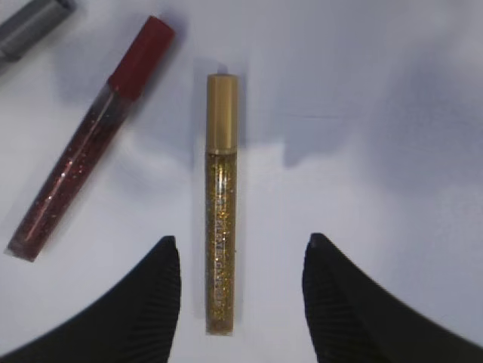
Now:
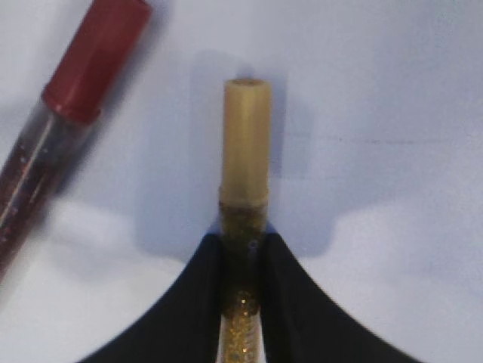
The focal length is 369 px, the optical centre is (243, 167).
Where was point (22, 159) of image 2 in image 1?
[92, 121]
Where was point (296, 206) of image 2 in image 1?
[257, 156]
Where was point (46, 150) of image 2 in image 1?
[107, 115]
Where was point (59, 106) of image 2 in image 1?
[117, 87]
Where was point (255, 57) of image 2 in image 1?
[230, 62]
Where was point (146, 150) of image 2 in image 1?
[164, 119]
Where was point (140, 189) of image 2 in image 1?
[160, 145]
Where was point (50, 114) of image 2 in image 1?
[111, 93]
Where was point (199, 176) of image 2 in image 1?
[196, 136]
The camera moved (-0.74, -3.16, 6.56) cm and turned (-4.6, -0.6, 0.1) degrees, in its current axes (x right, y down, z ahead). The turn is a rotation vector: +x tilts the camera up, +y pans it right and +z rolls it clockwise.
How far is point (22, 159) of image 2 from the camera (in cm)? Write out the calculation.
Match in image 1: (92, 121)
Lens distortion: small
With the camera's turn undone = (92, 121) rotated by (4.6, 0.6, -0.1) degrees = (94, 91)
Disparity in x = 94 - 22 = 72 px
Pixels from centre = 94 - 243 = -149 px
Depth = (focal length * move right - pixels from centre * move ahead) / disparity = (369 * (-0.74) - (-149) * 6.56) / 72 = (-273.06 - (-977.44)) / 72 = 704.38 / 72 = 9.8 cm
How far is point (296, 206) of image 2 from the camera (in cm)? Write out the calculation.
Match in image 1: (257, 156)
Lens distortion: small
With the camera's turn undone = (257, 156) rotated by (4.6, 0.6, -0.1) degrees = (261, 126)
Disparity in y = 126 - 206 = -80 px
Pixels from centre = 126 - 167 = -41 px
Depth = (focal length * move down - pixels from centre * move ahead) / disparity = (369 * (-3.16) - (-41) * 6.56) / (-80) = (-1166.04 - (-268.96)) / (-80) = -897.08 / (-80) = 11.2 cm
